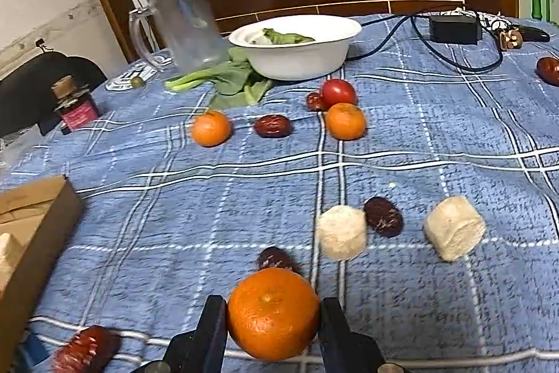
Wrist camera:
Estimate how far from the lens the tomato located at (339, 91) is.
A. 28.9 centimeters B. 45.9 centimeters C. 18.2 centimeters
A.
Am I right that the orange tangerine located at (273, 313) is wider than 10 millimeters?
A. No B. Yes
B.
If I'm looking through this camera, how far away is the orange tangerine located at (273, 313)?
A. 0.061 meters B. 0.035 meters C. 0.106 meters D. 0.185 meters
C.
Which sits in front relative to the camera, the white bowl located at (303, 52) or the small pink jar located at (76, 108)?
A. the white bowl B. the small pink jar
A.
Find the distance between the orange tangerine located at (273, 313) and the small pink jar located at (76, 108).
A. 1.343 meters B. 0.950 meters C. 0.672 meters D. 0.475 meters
D.
